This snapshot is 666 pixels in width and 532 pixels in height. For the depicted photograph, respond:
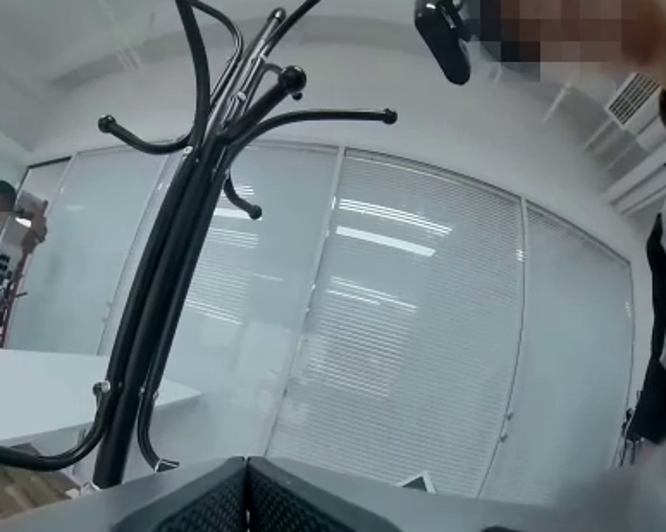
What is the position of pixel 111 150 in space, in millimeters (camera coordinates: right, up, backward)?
(-1555, 991, -1489)

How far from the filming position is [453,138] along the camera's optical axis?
1549 millimetres

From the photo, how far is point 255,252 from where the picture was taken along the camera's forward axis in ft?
4.123

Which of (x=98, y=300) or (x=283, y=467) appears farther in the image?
(x=98, y=300)

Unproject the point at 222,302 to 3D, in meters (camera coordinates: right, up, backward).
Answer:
(-0.520, -0.162, -1.160)

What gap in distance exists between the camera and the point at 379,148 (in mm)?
1480

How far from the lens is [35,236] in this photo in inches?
37.96

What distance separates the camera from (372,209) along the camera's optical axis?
4.486 ft

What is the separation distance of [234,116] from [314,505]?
33.1cm

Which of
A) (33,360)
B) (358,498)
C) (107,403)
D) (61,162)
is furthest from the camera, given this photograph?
(61,162)

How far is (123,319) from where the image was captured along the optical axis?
0.170 meters

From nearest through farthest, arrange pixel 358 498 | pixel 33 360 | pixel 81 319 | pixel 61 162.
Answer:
pixel 358 498 < pixel 33 360 < pixel 81 319 < pixel 61 162

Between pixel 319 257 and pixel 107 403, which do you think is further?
pixel 319 257

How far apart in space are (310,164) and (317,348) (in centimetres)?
97.7

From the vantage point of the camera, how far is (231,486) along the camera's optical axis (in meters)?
0.064

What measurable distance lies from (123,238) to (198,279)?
0.615 m

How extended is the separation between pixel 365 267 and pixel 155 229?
1101 millimetres

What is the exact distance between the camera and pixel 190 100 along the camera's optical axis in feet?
5.275

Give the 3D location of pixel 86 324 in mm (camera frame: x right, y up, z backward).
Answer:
(-1401, -274, -1037)

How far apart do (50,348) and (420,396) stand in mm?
2172

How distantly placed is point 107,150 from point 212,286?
1.522 metres

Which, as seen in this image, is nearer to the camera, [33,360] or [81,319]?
[33,360]

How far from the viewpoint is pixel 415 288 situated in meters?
1.241
